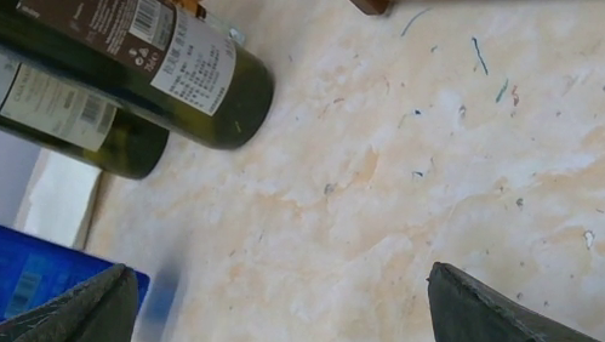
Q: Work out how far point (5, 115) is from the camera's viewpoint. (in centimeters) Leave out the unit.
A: 39.4
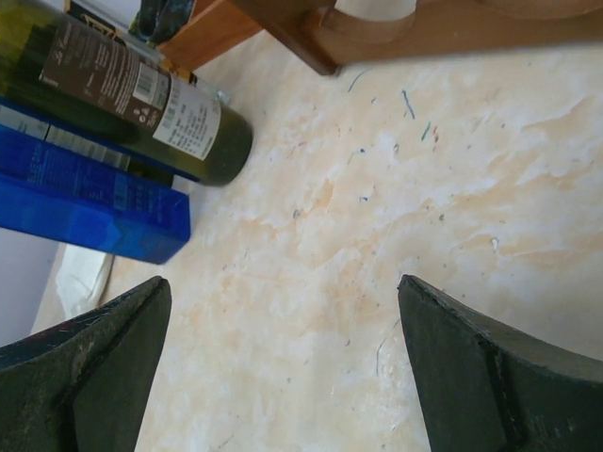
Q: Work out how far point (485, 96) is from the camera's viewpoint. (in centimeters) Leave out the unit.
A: 21.0
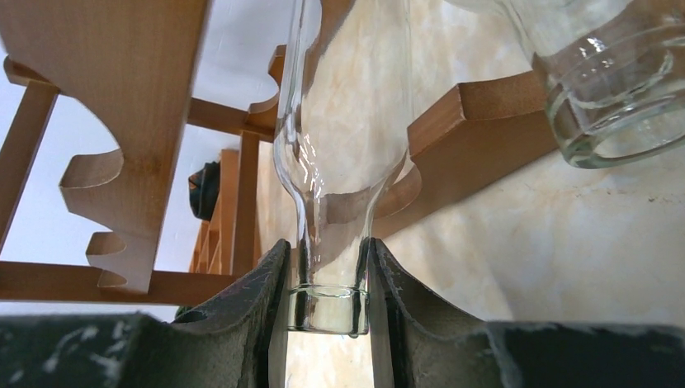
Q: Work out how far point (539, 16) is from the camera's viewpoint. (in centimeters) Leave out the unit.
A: 8.9
